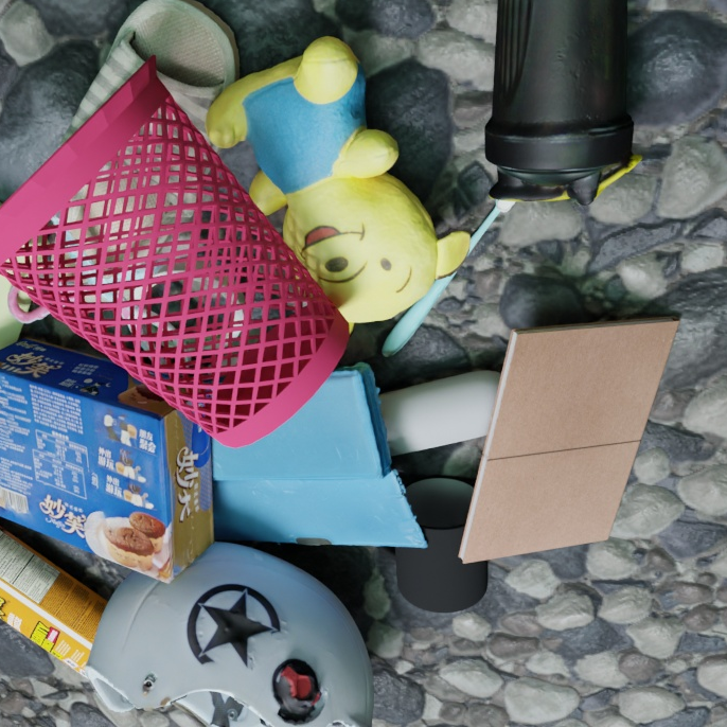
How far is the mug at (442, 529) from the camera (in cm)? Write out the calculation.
Edge pixels: (440, 477), (440, 613)
Actual size ~ 11.8 cm
Apparent size = 613 - 477 = 136 px
Focal length ~ 970 px
Depth = focal length * actual size / apparent size = 970 * 11.8 / 136 = 84.2 cm
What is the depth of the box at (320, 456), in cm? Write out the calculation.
Edge pixels: (214, 533), (423, 533)
Actual size ~ 17.3 cm
Apparent size = 423 - 214 = 209 px
Depth = focal length * actual size / apparent size = 970 * 17.3 / 209 = 80.3 cm
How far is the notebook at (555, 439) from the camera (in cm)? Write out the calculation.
Edge pixels: (677, 320), (465, 563)
Actual size ~ 24.9 cm
Apparent size = sqrt((677 - 465)**2 + (563 - 320)**2) = 322 px
Depth = focal length * actual size / apparent size = 970 * 24.9 / 322 = 75.0 cm
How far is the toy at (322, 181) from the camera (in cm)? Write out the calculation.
Edge pixels: (257, 71), (409, 309)
Actual size ~ 20.5 cm
Apparent size = sqrt((409 - 257)**2 + (309 - 71)**2) = 282 px
Depth = focal length * actual size / apparent size = 970 * 20.5 / 282 = 70.5 cm
